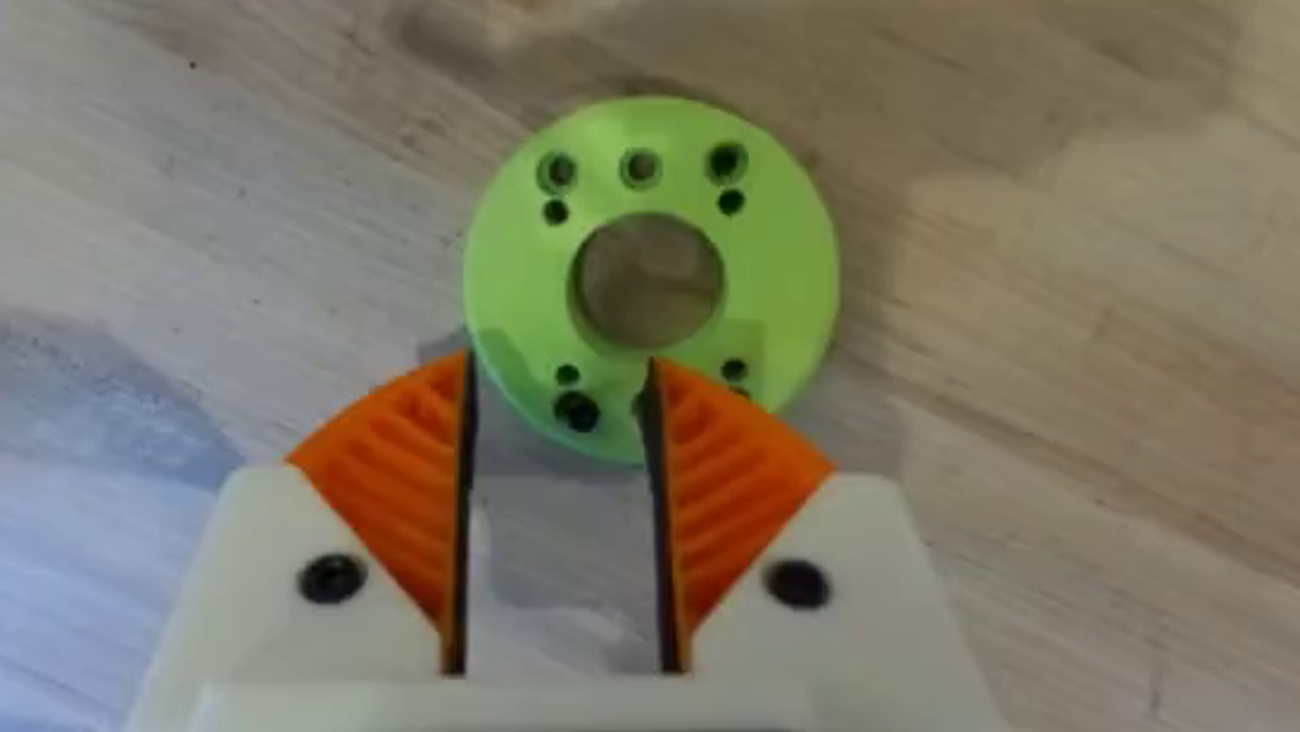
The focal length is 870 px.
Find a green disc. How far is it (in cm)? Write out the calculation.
Position in the image: (647, 155)
Edges: (473, 336), (822, 205)
Span in the image = sqrt((822 - 473)**2 + (336 - 205)**2) = 373 px
Real span ~ 8.7 cm
Distance from the camera = focal length * real span / span in the image = 870 * 8.7 / 373 = 20.3 cm
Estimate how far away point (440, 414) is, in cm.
17.9
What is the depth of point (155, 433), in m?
0.251
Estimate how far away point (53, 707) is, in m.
0.282
